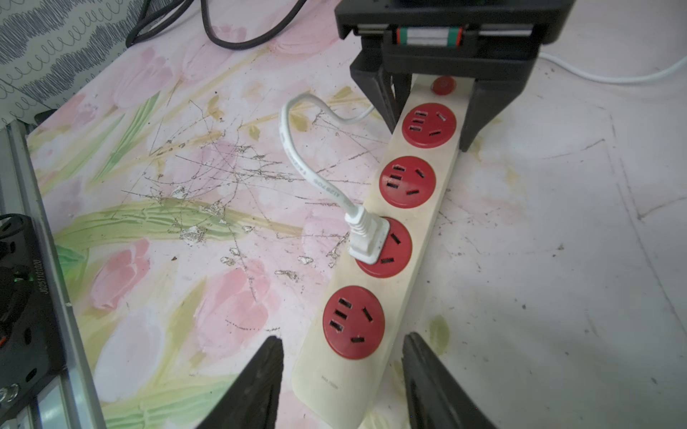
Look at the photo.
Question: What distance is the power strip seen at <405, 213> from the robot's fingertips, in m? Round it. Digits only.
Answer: 0.09

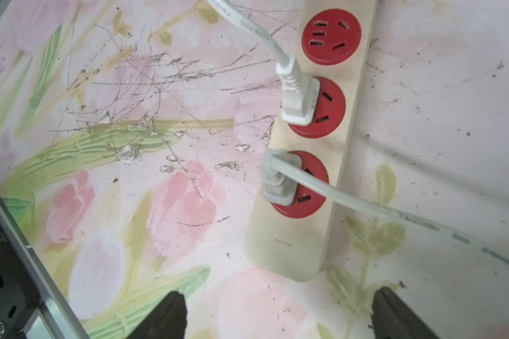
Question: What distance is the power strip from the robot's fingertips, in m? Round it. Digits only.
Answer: 0.10

